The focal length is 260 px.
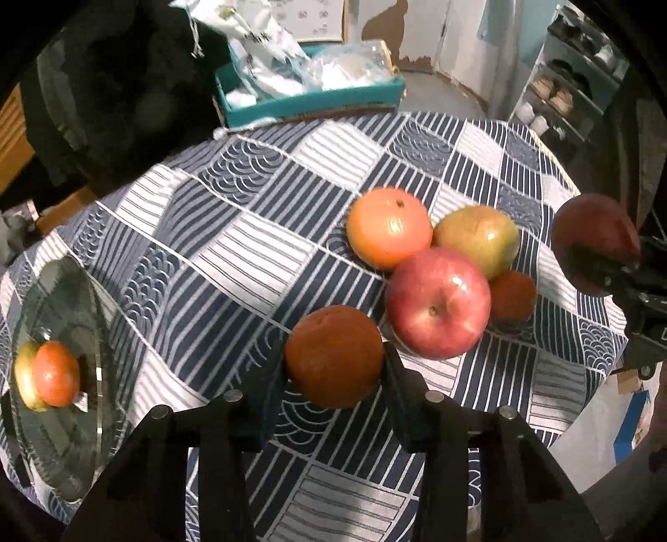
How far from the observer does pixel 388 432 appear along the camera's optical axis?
0.493 ft

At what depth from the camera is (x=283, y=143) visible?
0.770 ft

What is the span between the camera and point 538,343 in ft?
0.57

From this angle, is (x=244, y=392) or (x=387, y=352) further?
(x=387, y=352)

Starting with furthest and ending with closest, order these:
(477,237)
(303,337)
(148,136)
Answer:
(148,136), (477,237), (303,337)

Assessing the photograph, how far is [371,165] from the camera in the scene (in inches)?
9.95

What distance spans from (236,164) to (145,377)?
0.21m

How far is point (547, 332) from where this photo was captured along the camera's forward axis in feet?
0.60

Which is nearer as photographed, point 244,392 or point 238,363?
point 244,392

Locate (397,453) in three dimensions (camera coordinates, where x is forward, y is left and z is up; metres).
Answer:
(0.141, -0.045, -0.117)

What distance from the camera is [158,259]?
17.6 cm

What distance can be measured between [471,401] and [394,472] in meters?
0.08

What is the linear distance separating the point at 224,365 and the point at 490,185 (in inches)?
13.62

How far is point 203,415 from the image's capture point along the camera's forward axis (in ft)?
0.21

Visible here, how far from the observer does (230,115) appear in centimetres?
32.6

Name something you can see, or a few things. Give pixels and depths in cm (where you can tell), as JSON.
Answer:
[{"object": "orange fruit", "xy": [54, 373]}, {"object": "small dark orange tangerine", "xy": [334, 355], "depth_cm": 9.7}, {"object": "red apple", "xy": [438, 302], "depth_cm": 13.5}, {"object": "yellow-green mango", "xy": [480, 238], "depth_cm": 16.3}, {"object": "glass bowl", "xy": [54, 438]}]

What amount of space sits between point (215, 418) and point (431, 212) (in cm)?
24.9

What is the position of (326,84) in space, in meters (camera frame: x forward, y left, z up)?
(0.380, 0.010, 0.373)
